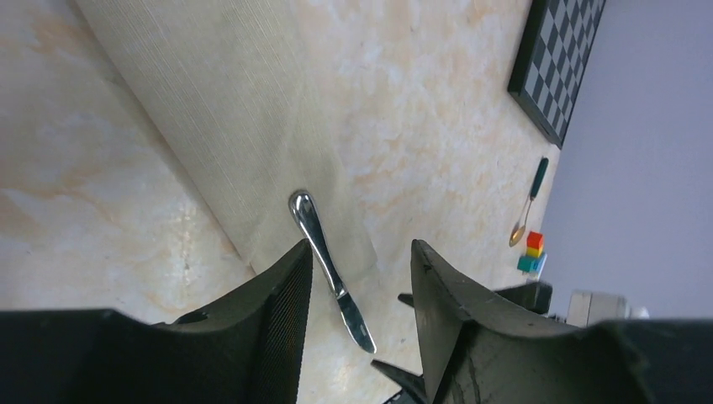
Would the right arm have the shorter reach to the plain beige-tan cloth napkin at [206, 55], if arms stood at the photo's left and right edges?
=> no
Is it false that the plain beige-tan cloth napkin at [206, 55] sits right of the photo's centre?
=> yes
